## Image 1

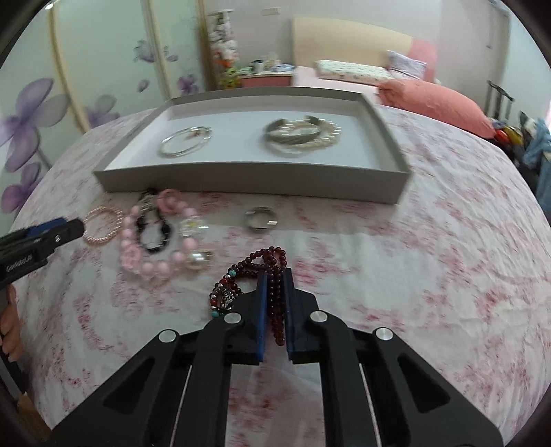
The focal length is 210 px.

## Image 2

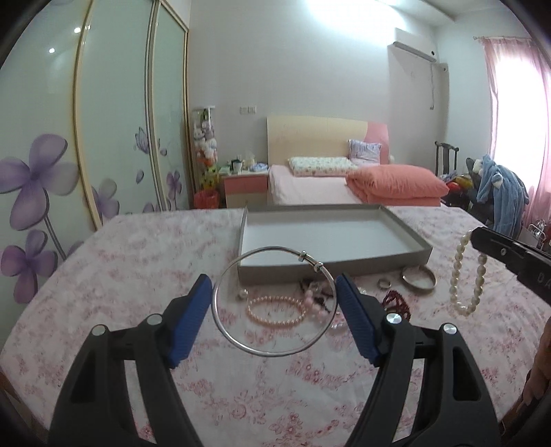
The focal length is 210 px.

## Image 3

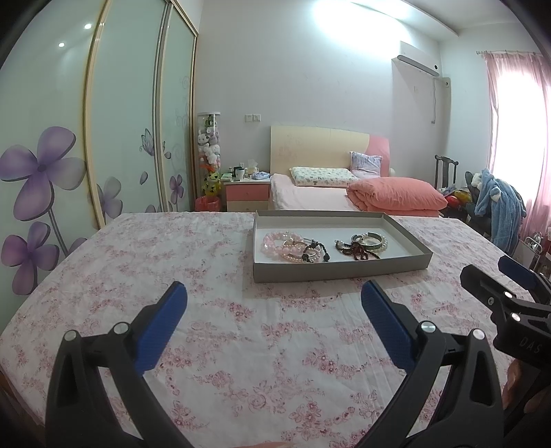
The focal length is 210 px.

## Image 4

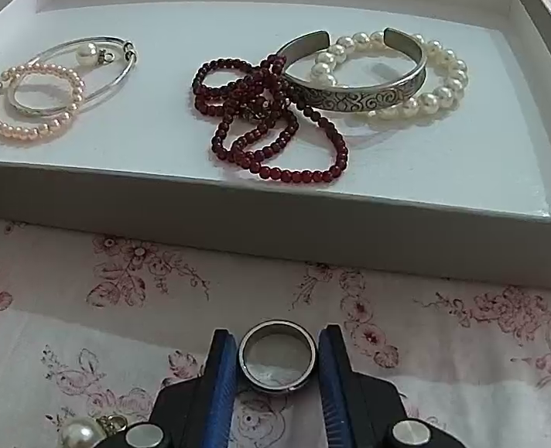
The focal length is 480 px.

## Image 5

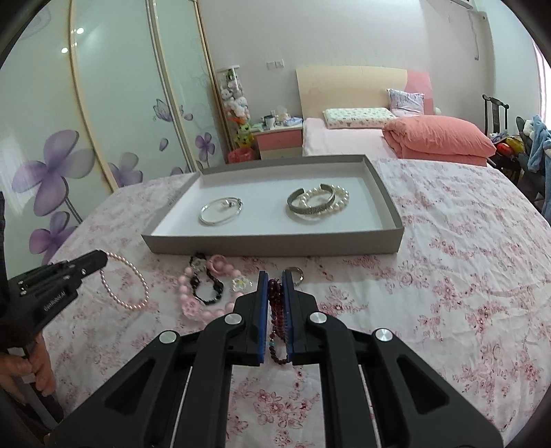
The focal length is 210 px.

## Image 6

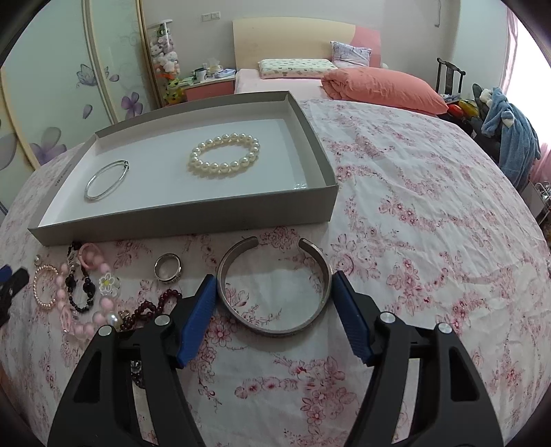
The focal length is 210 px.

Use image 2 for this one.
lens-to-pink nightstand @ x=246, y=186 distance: 2.075 m
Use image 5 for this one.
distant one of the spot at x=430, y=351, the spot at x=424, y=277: The spot at x=424, y=277
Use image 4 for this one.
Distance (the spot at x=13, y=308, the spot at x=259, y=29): 0.184 m
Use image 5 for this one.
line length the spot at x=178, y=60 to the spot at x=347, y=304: 2.011 m
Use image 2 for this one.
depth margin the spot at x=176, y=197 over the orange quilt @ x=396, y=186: 0.654 m
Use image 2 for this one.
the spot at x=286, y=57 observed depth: 1.790 m
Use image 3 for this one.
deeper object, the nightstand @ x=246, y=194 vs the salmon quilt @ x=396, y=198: The nightstand
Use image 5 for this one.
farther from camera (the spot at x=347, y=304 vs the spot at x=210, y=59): The spot at x=210, y=59
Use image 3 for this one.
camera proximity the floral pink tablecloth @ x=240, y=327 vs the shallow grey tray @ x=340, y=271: The floral pink tablecloth
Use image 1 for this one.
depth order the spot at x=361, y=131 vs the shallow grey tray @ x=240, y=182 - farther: The spot at x=361, y=131
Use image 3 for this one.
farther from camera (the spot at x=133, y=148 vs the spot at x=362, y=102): The spot at x=362, y=102
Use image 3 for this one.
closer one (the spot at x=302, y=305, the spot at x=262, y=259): The spot at x=302, y=305
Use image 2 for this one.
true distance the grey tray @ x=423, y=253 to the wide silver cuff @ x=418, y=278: 0.048 m
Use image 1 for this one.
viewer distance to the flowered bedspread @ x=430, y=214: 0.154 m
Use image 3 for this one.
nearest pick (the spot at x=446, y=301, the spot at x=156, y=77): The spot at x=446, y=301
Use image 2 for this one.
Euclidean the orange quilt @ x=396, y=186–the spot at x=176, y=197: 1.829 m
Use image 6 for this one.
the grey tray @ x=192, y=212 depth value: 0.123 m
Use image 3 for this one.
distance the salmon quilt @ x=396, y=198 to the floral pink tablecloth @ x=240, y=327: 1.342 m
